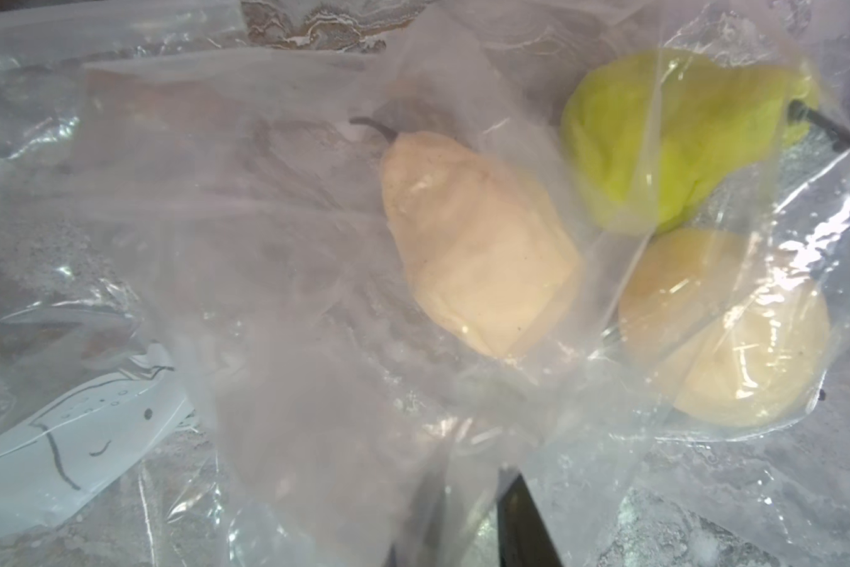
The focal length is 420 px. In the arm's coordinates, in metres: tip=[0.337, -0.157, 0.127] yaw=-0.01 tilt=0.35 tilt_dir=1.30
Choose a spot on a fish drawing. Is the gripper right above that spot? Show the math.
Fish drawing: pixel (26, 477)
Spot straight below the gripper: (450, 327)
Error right in the image ≈ -0.198 m
Error up in the image ≈ -0.061 m
Image right, in the arm's axes = (cos(yaw), sin(yaw)) = (cos(-0.01), sin(-0.01)) = (1.000, -0.010)
Image up, in the arm's axes = (-sin(yaw), cos(yaw)) = (0.010, 1.000)
Move = error right × image right + error up × image up = -0.198 × (1.000, -0.010) + (-0.061) × (0.010, 1.000) = (-0.199, -0.059) m
Target = tip + move = (0.337, -0.157) + (-0.199, -0.059) = (0.138, -0.216) m
Distance to move = √((-0.199)² + (-0.059)²) = 0.208 m
Lined up (within 0.02 m)? 0.208 ≥ 0.02, so no
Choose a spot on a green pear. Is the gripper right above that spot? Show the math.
Green pear: pixel (722, 107)
Spot straight below the gripper: (450, 327)
Error right in the image ≈ 0.096 m
Error up in the image ≈ 0.090 m
Image right, in the arm's axes = (cos(yaw), sin(yaw)) = (cos(-0.01), sin(-0.01)) = (1.000, -0.010)
Image up, in the arm's axes = (-sin(yaw), cos(yaw)) = (0.010, 1.000)
Move = error right × image right + error up × image up = 0.096 × (1.000, -0.010) + 0.090 × (0.010, 1.000) = (0.097, 0.089) m
Target = tip + move = (0.337, -0.157) + (0.097, 0.089) = (0.434, -0.068) m
Distance to move = √(0.097² + 0.089²) = 0.132 m
Lined up (within 0.02 m)? 0.132 ≥ 0.02, so no
